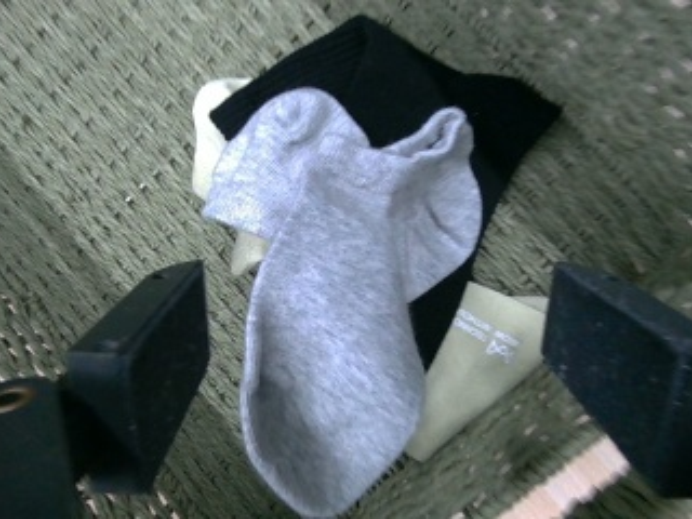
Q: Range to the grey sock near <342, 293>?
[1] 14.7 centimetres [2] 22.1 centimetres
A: [1] 14.7 centimetres
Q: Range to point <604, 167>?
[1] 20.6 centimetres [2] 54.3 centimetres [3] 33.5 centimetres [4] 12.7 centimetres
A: [1] 20.6 centimetres
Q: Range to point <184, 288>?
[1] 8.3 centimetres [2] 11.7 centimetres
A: [1] 8.3 centimetres
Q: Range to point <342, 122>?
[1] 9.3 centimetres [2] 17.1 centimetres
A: [2] 17.1 centimetres
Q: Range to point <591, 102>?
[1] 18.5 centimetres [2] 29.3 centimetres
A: [1] 18.5 centimetres
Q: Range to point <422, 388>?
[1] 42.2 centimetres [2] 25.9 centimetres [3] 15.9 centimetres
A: [3] 15.9 centimetres
